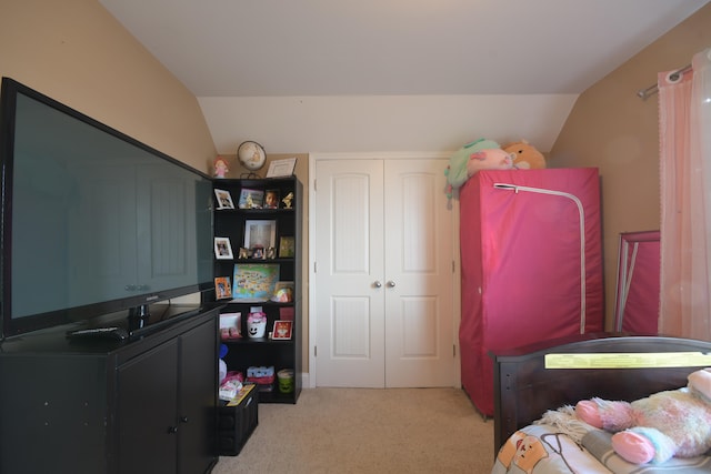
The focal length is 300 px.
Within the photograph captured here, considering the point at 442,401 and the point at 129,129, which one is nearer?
the point at 129,129

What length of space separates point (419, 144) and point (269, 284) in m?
1.76

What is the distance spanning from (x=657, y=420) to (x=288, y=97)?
266 cm

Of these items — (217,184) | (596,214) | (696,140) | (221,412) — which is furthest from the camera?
(217,184)

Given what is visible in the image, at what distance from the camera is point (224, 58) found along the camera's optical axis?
1882 mm

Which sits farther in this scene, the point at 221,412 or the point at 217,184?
the point at 217,184

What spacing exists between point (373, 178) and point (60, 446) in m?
2.34

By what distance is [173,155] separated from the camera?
2.03 m

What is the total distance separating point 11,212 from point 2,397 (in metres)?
0.55

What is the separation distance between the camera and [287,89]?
2.26 m

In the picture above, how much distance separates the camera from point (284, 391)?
2.40 meters

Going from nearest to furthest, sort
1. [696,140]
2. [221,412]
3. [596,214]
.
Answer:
[696,140], [221,412], [596,214]

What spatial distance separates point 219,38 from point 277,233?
141 cm

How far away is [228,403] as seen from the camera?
1.81 metres

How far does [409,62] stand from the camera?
1.93 m

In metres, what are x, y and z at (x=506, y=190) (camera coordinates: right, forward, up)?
(1.04, 2.09, 0.32)

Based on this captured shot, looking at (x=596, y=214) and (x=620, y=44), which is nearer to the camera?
(x=620, y=44)

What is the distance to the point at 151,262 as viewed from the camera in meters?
1.40

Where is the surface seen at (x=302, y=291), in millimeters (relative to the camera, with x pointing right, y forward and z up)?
(-460, 2631, -475)

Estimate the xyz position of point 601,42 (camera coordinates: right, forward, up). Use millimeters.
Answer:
(1422, 1743, 1124)

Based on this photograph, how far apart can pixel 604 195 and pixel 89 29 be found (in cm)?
316

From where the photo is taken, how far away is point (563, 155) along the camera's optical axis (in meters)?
2.51

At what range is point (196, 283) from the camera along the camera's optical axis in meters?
1.76
